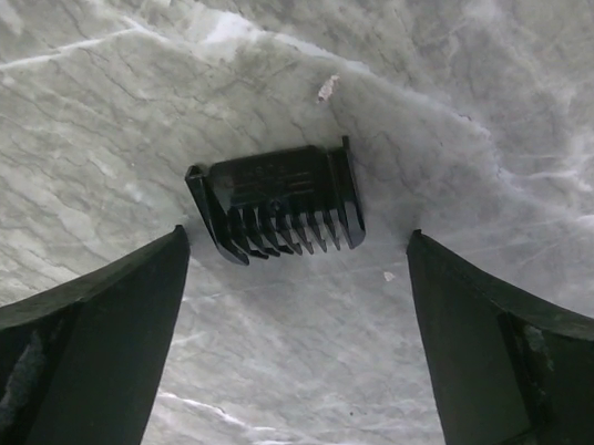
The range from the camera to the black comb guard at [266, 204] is 0.135 m.
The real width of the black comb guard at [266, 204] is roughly 0.048 m.
